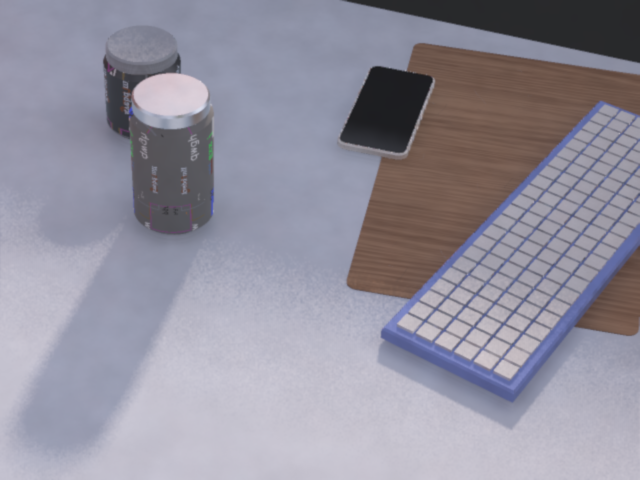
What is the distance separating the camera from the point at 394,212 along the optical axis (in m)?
1.400

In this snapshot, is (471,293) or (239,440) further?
(471,293)

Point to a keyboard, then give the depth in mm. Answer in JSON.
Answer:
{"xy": [533, 261], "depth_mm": 1332}

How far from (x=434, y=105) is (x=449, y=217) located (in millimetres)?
187

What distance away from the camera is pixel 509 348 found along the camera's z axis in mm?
1244

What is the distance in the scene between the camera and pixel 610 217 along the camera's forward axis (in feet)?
4.536

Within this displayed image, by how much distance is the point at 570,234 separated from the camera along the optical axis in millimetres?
1359

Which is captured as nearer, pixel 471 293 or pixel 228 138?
pixel 471 293

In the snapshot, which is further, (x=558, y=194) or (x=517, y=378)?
(x=558, y=194)

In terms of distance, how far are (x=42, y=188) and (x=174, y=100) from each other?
0.640ft

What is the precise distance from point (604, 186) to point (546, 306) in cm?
18.8

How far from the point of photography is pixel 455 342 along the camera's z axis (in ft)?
4.075

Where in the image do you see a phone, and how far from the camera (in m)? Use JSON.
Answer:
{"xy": [386, 113], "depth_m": 1.511}

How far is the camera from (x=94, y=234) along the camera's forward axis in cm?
135.8

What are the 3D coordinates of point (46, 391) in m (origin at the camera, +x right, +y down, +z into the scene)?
(-0.226, 0.125, 1.203)

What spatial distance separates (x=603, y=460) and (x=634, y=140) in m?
0.424

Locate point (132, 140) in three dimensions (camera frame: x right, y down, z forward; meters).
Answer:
(-0.169, -0.090, 1.311)

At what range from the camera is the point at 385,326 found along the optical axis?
1258mm

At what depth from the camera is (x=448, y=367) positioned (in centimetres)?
123.4
